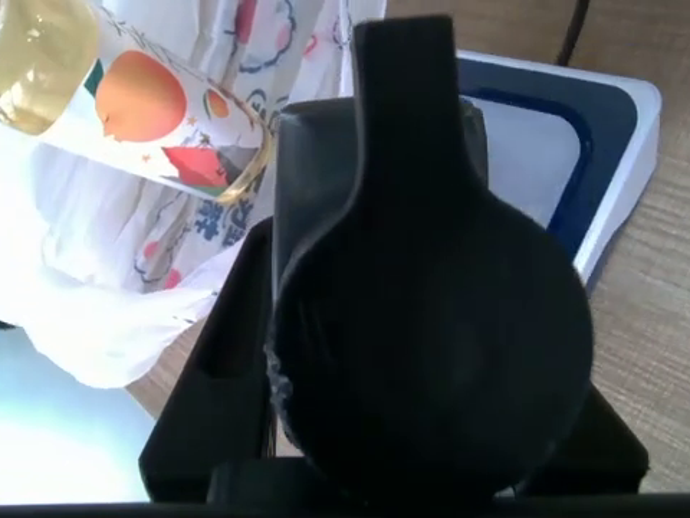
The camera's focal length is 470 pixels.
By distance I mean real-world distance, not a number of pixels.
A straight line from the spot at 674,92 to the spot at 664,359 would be 10.9 centimeters long.
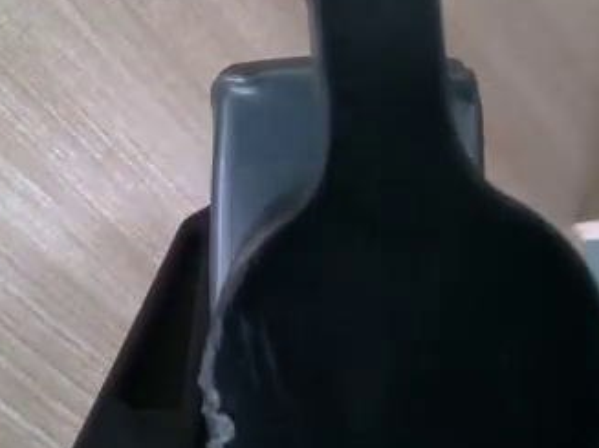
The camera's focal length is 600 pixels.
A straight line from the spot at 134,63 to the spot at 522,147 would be 23.5 centimeters long.
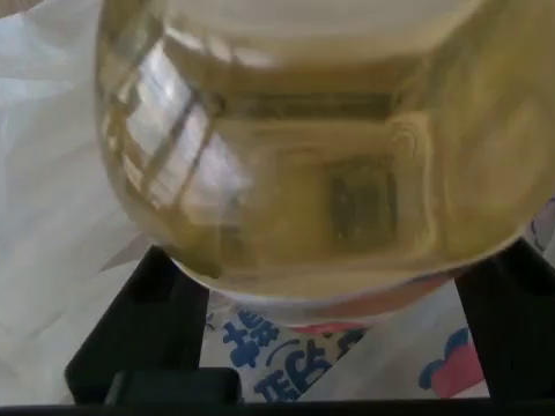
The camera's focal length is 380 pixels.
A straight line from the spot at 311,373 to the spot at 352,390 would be 1.7 centimeters long.
